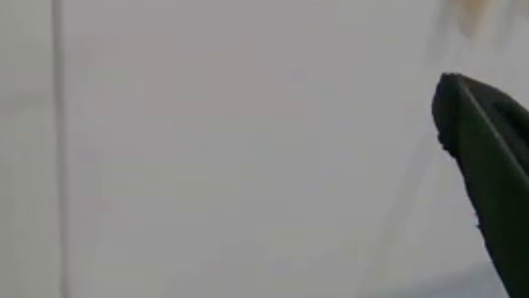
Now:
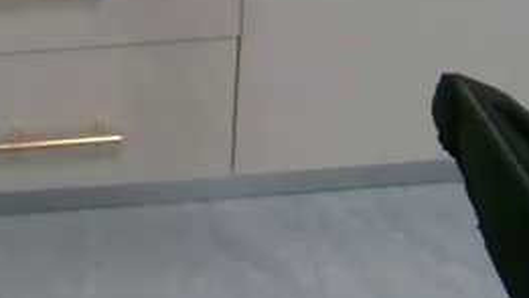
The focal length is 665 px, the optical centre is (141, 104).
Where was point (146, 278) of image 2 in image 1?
out of view
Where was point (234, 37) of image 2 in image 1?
[63, 274]
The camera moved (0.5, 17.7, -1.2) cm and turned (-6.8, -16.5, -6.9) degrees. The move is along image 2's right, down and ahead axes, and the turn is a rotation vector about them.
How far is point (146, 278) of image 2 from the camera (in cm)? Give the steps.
Match in image 1: out of view, so can't triangulate
Depth by eye: about 89.4 cm
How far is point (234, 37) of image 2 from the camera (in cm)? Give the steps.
Match in image 1: (63, 274)
Lens distortion: small
With the camera's turn undone = (63, 274) rotated by (6.8, 16.5, 6.9) degrees = (240, 193)
Parallax in y = 193 - 37 = 156 px
Pixels from centre = 193 - 104 = 89 px
Depth = (focal length * move down - pixels from centre * move ahead) / parallax = (665 * 17.7 - 89 * (-1.2)) / 156 = (11770.5 - (-106.8)) / 156 = 11877.3 / 156 = 76.1 cm
